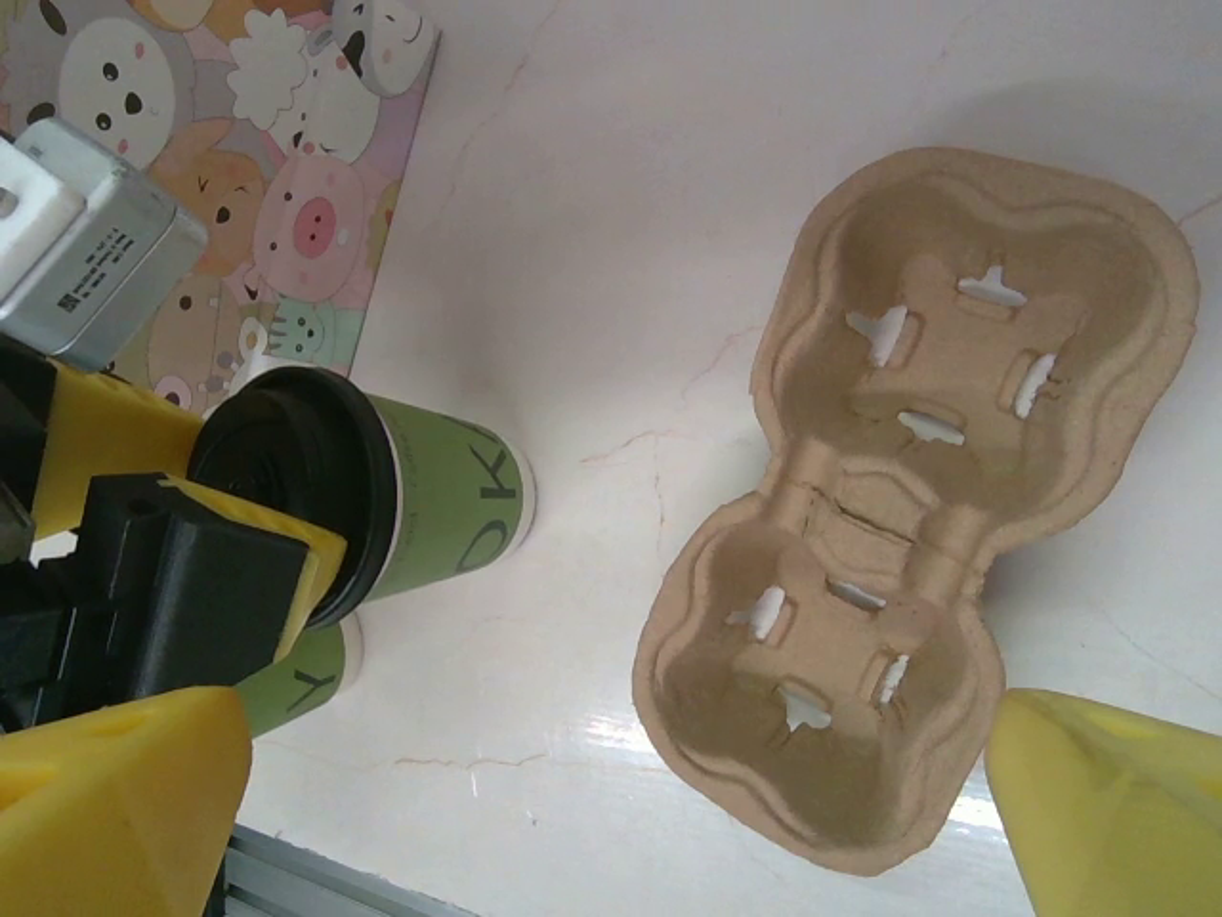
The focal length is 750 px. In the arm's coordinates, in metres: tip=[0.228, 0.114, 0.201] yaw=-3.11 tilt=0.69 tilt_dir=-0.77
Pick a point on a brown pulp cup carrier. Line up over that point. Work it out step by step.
Brown pulp cup carrier: at (917, 537)
Spot straight below the gripper: (862, 577)
Error right in the picture ≈ 0.015 m
Error up in the picture ≈ 0.013 m
Picture right, in the arm's axes = (cos(yaw), sin(yaw)) = (cos(-3.11), sin(-3.11)) = (-1.000, -0.032)
Picture up, in the arm's axes = (-sin(yaw), cos(yaw)) = (0.032, -1.000)
Move = error right × picture right + error up × picture up = 0.015 × (-1.000, -0.032) + 0.013 × (0.032, -1.000) = (-0.015, -0.013) m
Target = tip + move = (0.228, 0.114) + (-0.015, -0.013) = (0.213, 0.101) m
Length of the move = √((-0.015)² + (-0.013)²) = 0.01985 m
Lined up before the move (within 0.02 m)? 0.01985 < 0.02, so yes
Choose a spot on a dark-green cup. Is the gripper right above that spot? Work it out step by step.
Dark-green cup: at (436, 512)
Spot straight below the gripper: (862, 577)
Error right in the picture ≈ -0.135 m
Error up in the picture ≈ 0.016 m
Picture right, in the arm's axes = (cos(yaw), sin(yaw)) = (cos(-3.11), sin(-3.11)) = (-1.000, -0.032)
Picture up, in the arm's axes = (-sin(yaw), cos(yaw)) = (0.032, -1.000)
Move = error right × picture right + error up × picture up = -0.135 × (-1.000, -0.032) + 0.016 × (0.032, -1.000) = (0.136, -0.012) m
Target = tip + move = (0.228, 0.114) + (0.136, -0.012) = (0.364, 0.102) m
Length of the move = √(0.136² + (-0.012)²) = 0.137 m
Lined up (within 0.02 m)? 0.137 ≥ 0.02, so no
